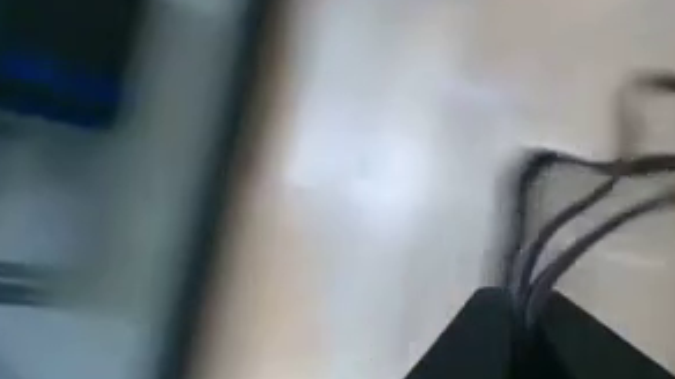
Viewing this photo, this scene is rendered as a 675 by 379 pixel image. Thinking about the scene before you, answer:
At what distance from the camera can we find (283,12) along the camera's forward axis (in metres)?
0.38

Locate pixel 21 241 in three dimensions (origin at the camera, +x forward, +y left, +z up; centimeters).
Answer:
(311.8, 120.5, -20.3)

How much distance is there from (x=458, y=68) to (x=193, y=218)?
16.6cm

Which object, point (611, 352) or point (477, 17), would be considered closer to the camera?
point (611, 352)

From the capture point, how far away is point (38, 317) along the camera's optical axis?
2.86 metres

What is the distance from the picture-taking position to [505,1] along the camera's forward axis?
0.877ft

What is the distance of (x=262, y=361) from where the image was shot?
340mm

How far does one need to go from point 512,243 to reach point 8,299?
309.4cm

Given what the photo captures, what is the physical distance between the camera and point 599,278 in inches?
8.44

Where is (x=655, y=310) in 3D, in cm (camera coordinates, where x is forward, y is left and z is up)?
(19.8, -8.9, -3.4)

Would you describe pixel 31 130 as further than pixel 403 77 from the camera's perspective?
Yes

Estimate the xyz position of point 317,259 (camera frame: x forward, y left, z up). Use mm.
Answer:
(324, 7, -30)

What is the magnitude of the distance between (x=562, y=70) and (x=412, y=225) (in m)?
0.08

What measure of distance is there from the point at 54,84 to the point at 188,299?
2.29m

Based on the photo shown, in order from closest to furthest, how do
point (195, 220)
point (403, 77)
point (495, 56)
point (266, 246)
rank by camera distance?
1. point (495, 56)
2. point (403, 77)
3. point (266, 246)
4. point (195, 220)

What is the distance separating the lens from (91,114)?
256.1 cm

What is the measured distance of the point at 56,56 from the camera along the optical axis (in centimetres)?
248.7

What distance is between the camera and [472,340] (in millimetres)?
85

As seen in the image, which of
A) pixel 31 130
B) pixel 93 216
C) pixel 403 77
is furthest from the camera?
pixel 31 130

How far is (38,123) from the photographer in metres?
3.19

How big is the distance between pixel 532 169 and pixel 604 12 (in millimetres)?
56

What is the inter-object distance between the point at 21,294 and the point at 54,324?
339 millimetres

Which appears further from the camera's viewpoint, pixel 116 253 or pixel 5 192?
pixel 5 192
